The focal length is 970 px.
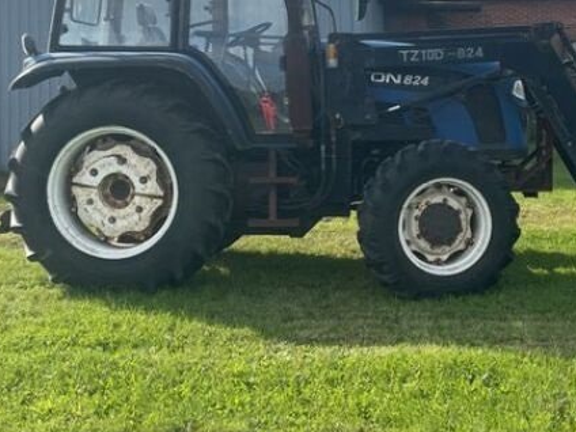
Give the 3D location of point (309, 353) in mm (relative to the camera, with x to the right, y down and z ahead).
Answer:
(109, 673, 4842)

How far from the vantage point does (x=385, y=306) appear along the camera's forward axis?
19.0 feet

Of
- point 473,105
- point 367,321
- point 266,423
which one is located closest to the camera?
point 266,423

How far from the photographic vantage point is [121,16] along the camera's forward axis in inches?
246

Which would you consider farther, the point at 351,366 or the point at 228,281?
the point at 228,281

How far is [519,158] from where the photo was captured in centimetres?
654

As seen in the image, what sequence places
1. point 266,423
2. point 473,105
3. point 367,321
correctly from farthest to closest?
point 473,105 → point 367,321 → point 266,423

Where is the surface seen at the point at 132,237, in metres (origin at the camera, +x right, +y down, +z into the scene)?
(-0.98, 0.12, 6.23)

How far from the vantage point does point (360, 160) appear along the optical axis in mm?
6432

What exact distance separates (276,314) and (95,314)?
101cm

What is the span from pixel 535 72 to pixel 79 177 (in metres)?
3.05

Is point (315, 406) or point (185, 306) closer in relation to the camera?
point (315, 406)

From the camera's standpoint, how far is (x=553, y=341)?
493 centimetres

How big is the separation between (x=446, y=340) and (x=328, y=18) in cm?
299

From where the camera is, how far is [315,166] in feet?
20.7

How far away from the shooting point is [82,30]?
631cm

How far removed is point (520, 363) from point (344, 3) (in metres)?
11.0

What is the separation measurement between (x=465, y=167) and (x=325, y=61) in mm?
1164

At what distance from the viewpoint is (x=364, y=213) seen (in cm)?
581

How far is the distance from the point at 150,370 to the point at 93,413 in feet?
1.75

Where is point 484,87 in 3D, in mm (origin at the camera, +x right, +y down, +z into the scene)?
(1345, -878, 6500)

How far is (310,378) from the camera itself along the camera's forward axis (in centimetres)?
445
